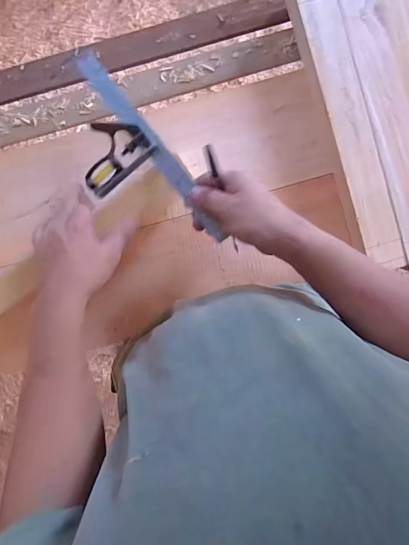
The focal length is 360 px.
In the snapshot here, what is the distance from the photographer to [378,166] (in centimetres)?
46.8

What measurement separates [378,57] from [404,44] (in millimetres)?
37

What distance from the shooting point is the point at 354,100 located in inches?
17.92

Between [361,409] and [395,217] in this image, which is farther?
[395,217]

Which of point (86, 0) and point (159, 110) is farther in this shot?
point (86, 0)

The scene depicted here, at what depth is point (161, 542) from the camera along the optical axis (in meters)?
0.197

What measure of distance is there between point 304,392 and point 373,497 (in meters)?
0.076

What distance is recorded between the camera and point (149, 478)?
240 mm

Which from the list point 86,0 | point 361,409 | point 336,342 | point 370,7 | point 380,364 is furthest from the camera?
point 86,0

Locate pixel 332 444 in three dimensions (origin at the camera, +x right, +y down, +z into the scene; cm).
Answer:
(7.2, 9.6, 21.0)

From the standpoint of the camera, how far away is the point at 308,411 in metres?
0.236

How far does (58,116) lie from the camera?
0.500 m

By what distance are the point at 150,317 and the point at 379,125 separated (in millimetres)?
407

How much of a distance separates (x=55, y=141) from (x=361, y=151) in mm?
411

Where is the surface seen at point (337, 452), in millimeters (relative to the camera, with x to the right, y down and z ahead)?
(73, 97, 204)

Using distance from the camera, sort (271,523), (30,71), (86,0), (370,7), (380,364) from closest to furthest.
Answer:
(271,523), (380,364), (370,7), (30,71), (86,0)

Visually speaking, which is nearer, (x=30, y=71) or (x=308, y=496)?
(x=308, y=496)

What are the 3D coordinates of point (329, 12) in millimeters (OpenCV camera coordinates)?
(159, -333, 439)

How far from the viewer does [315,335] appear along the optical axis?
12.28 inches

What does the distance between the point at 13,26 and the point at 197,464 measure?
1.548m

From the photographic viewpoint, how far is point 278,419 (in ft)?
0.795

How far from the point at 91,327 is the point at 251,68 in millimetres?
432

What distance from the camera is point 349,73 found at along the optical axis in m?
0.451
